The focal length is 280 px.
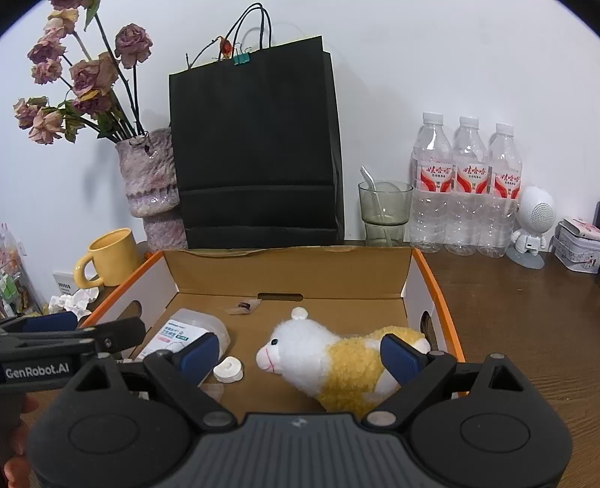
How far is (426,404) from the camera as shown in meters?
0.063

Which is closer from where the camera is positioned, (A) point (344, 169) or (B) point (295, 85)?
(B) point (295, 85)

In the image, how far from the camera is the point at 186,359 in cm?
10.0

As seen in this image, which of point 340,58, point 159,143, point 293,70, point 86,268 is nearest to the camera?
point 293,70

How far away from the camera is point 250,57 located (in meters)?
0.299

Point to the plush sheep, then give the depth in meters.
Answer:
[329, 360], 0.184 meters

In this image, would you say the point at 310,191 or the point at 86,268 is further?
the point at 86,268

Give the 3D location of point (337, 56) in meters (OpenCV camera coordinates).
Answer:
(0.059, -0.345, 0.352)

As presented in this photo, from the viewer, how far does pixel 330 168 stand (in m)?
0.337

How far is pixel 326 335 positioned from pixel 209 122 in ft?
1.118

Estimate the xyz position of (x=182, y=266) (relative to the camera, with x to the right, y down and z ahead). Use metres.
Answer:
(-0.163, -0.004, 0.360)

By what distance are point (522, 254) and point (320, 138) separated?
399 mm

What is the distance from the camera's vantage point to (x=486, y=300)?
12.27 inches

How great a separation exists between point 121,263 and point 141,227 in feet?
0.774

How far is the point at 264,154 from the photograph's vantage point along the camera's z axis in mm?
359

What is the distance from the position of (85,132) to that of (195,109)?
0.476 metres

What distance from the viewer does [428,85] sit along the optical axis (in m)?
0.341

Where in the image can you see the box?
(431, 277)

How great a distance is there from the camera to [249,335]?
0.988 ft
